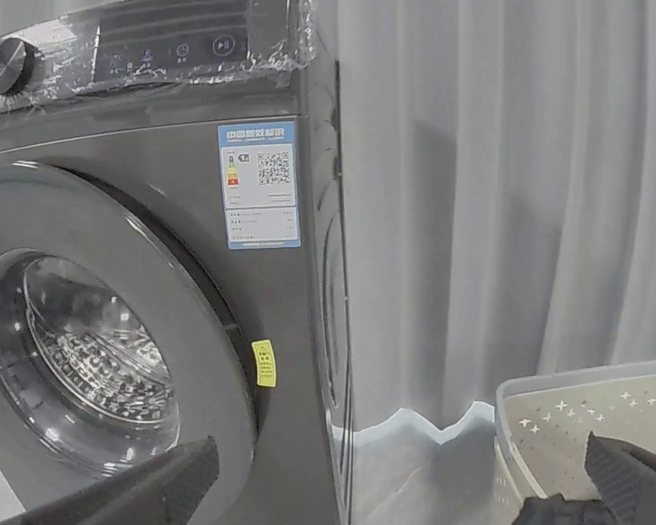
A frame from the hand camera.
- the surface at (634, 374) depth (from camera): 20.1 in
- the surface at (110, 155) depth (from camera): 13.7 in
- the surface at (56, 270) depth (from camera): 18.3 in
- the surface at (56, 78) depth (from camera): 12.8 in
- the surface at (413, 319) depth (from camera): 35.5 in
- the surface at (49, 211) depth (from camera): 13.2 in
